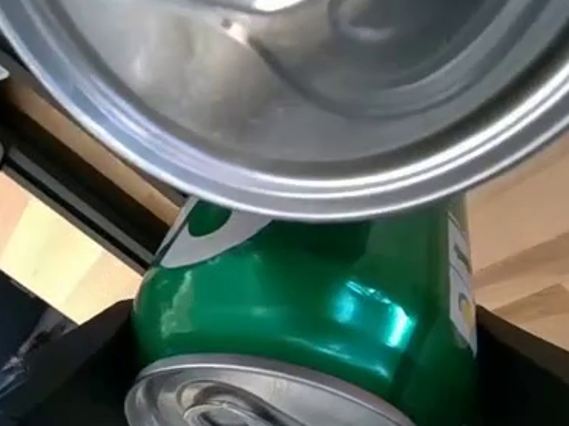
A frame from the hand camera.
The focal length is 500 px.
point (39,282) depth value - 31 cm
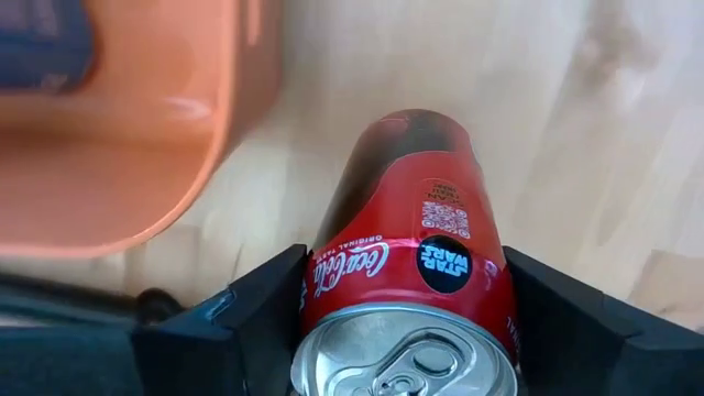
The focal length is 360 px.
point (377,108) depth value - 20 cm
